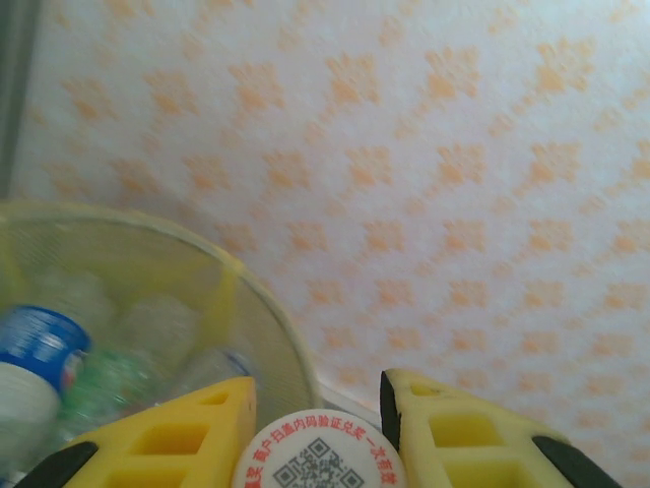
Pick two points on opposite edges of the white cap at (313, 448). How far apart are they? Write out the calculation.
Physical size ≈ 2.5 cm
Opposite edges: (246, 448), (393, 448)
Apparent size = 393 - 246 = 147 px
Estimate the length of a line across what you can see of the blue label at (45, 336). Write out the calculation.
Physical size ≈ 3.5 cm
Opposite edges: (28, 369), (58, 314)
Apparent size = sqrt((58 - 28)^2 + (369 - 314)^2) = 63 px
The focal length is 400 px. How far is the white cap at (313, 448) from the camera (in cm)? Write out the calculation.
Distance from the camera = focal length * physical size / apparent size = 400 * 2.5 / 147 = 6.8 cm
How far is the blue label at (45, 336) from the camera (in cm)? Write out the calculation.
Distance from the camera = focal length * physical size / apparent size = 400 * 3.5 / 63 = 22.2 cm
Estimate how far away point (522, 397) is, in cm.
63.9
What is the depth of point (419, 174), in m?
0.433
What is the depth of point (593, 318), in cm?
52.2
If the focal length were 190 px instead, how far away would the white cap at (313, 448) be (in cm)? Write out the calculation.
Distance from the camera = focal length * physical size / apparent size = 190 * 2.5 / 147 = 3.2 cm
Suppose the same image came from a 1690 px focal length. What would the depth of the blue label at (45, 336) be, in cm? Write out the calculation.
Distance from the camera = focal length * physical size / apparent size = 1690 * 3.5 / 63 = 93.9 cm
